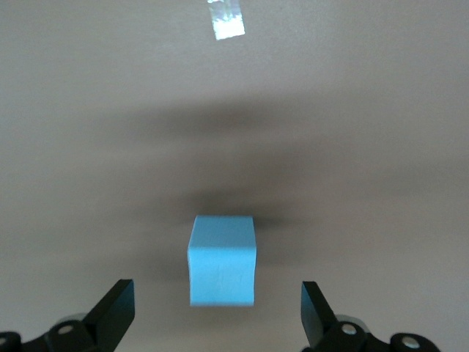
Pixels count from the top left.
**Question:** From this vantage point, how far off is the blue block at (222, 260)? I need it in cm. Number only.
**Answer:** 24.9

